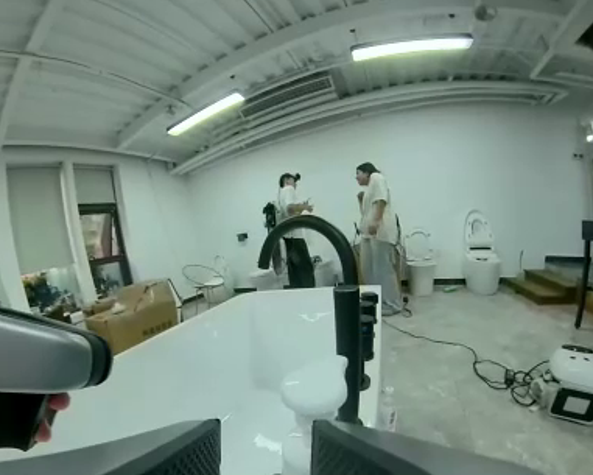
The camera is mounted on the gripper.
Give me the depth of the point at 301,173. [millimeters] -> 3674 mm.
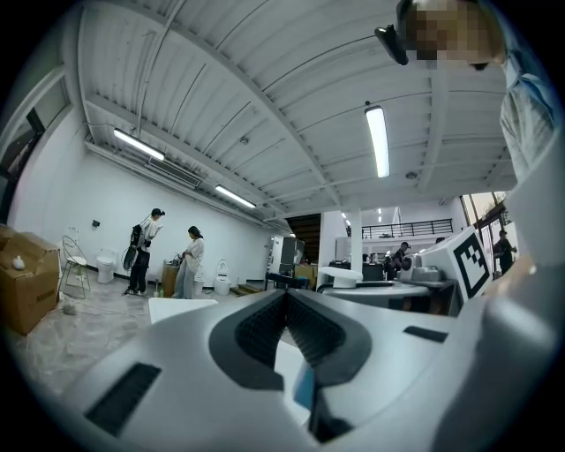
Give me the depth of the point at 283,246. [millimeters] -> 4089 mm.
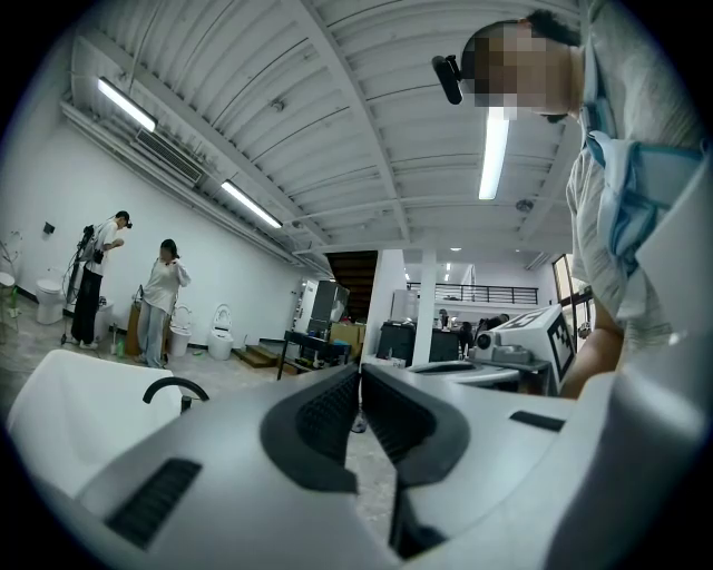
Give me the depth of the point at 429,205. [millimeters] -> 2111 mm.
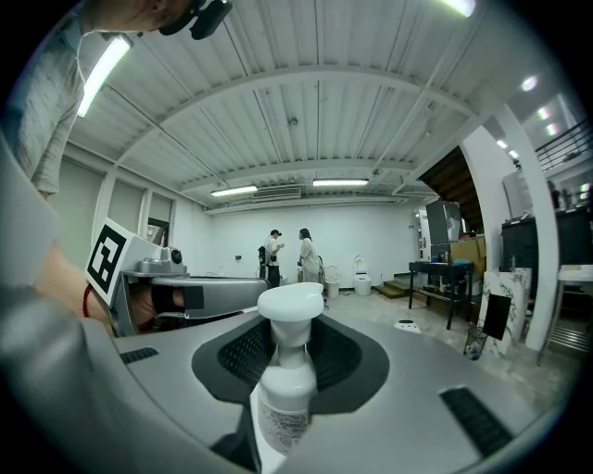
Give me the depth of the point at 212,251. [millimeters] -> 4170 mm.
